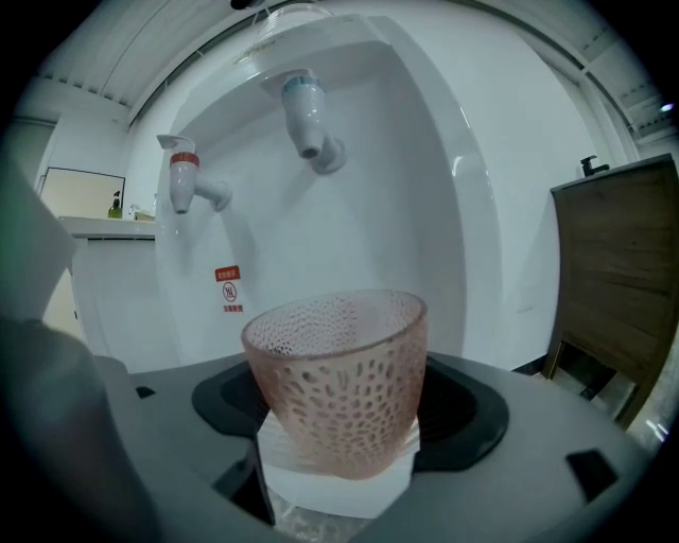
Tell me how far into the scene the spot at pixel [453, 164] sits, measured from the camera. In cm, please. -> 8.8 centimeters
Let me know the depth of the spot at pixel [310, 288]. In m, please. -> 0.117 meters
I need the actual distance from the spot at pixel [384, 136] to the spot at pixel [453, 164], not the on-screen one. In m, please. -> 0.054 meters
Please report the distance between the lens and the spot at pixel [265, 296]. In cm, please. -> 12.6 centimeters
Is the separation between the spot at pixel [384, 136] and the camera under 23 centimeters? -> yes
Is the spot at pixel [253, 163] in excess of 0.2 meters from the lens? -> no
